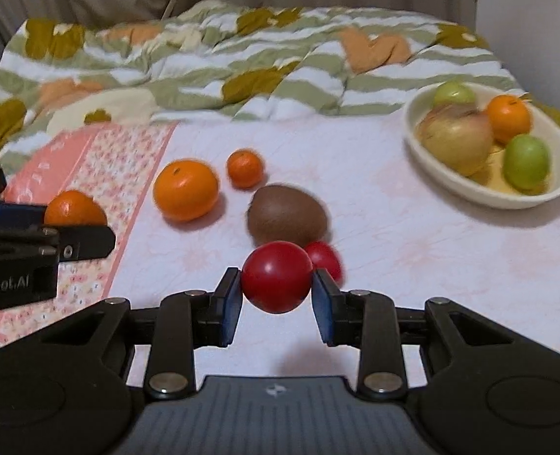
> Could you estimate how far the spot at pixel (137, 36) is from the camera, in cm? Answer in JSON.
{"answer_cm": 99}
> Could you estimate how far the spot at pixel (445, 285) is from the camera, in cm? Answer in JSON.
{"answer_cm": 26}
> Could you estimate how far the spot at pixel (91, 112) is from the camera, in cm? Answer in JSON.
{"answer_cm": 74}
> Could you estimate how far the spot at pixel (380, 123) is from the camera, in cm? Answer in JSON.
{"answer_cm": 39}
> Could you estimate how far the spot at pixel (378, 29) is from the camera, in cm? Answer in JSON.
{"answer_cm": 101}
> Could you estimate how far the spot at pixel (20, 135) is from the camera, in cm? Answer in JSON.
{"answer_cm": 77}
